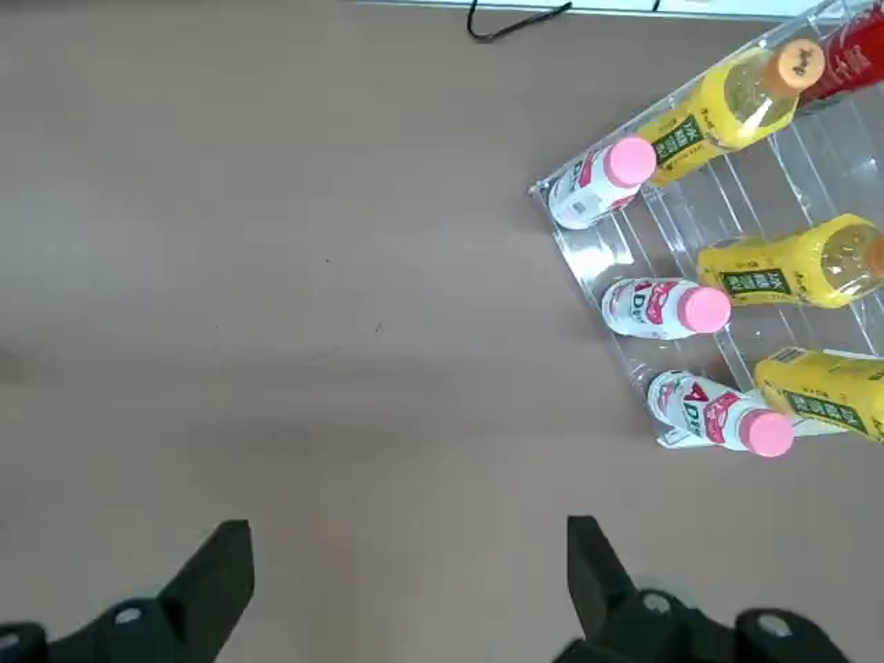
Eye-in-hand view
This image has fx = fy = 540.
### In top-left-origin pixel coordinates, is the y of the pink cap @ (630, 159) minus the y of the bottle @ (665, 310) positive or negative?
negative

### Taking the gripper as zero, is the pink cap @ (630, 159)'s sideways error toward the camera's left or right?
right

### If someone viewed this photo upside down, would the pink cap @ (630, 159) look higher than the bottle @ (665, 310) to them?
no

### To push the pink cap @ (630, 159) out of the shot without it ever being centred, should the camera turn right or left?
left

